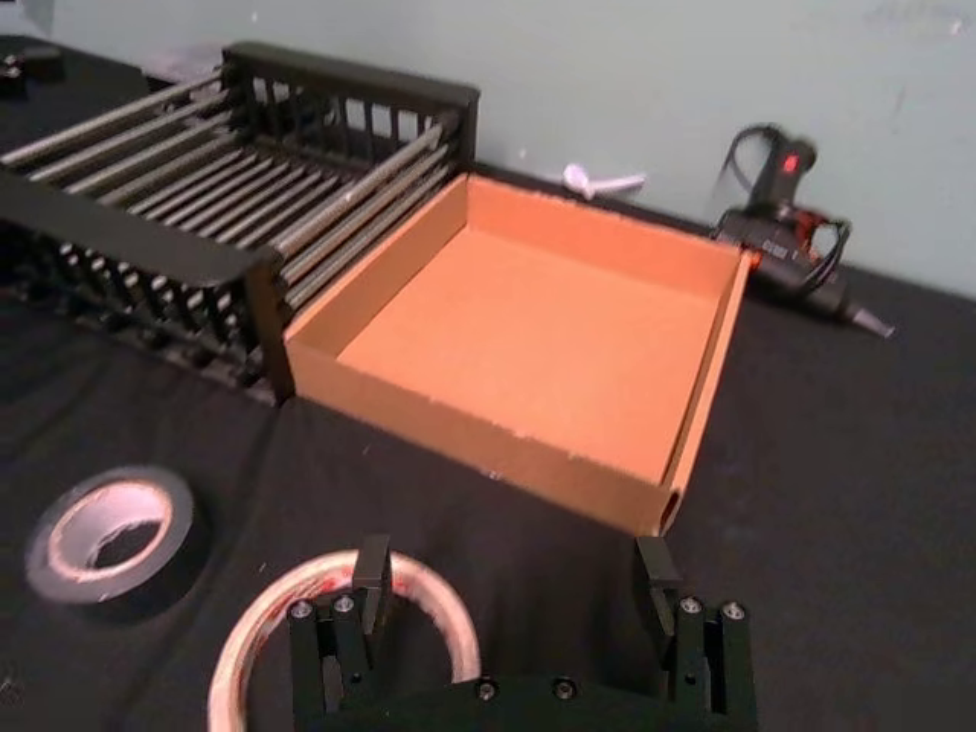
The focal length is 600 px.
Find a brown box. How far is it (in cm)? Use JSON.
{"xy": [537, 336], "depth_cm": 36.3}
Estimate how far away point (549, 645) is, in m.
0.230
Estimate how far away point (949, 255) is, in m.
0.411
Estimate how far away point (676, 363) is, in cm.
35.2
